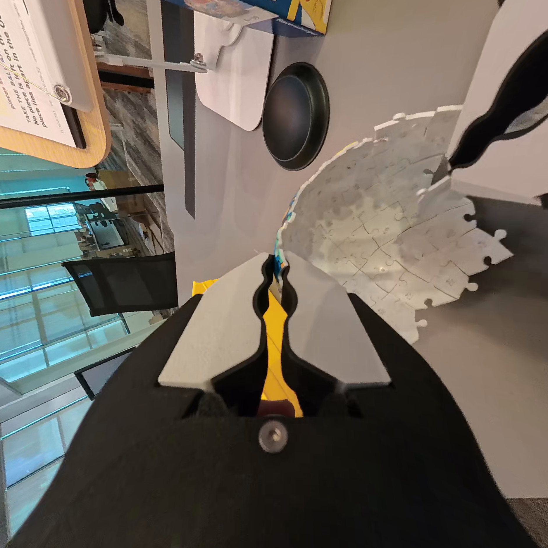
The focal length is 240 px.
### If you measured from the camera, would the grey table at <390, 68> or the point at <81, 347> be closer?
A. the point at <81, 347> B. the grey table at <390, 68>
B.

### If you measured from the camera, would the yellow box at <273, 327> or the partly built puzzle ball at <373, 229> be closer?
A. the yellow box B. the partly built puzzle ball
B.

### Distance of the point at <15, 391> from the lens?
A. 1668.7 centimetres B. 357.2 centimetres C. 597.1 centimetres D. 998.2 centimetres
B.

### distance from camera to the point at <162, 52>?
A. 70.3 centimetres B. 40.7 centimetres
B.

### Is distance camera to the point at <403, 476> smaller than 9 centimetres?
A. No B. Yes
B.

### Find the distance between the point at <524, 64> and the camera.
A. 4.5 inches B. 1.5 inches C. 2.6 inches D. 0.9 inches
C.

